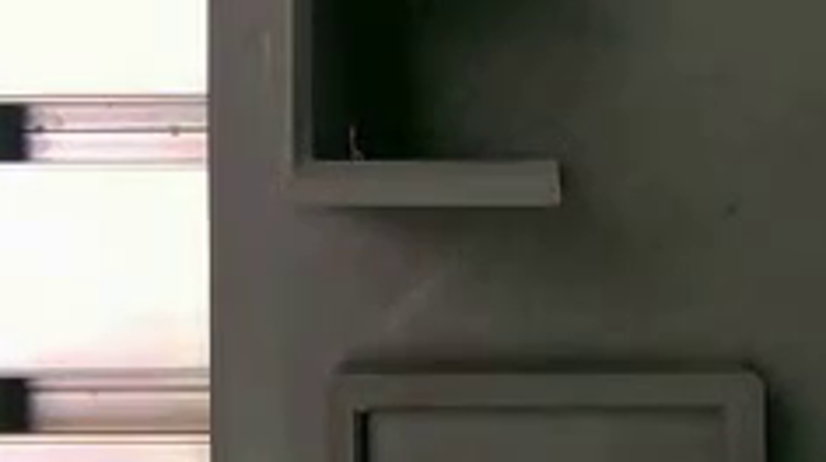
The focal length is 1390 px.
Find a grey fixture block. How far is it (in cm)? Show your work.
Location: (425, 439)
Edges: (337, 439), (764, 439)
Size in the image = 764 - 337 = 427 px
Real size ≈ 5.7 cm
Distance from the camera = focal length * real size / size in the image = 1390 * 5.7 / 427 = 18.6 cm
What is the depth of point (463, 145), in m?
0.195
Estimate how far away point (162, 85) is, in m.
0.202
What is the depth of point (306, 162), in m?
0.155
